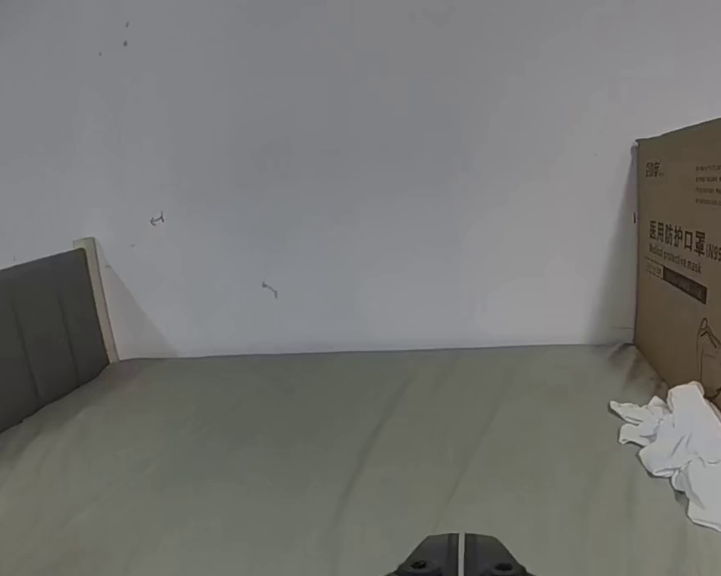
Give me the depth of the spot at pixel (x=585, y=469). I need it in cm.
The camera is 55.5 cm from the spot at pixel (x=585, y=469).

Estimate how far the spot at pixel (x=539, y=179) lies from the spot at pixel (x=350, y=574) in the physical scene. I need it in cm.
Somewhere around 92.6 cm.

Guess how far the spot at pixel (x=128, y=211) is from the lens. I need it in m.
Maybe 1.324 m.

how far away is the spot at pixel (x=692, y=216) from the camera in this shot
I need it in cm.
Maybe 67.4 cm.

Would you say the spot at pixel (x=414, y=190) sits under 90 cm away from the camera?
no

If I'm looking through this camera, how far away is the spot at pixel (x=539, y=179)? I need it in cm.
About 104.0 cm.

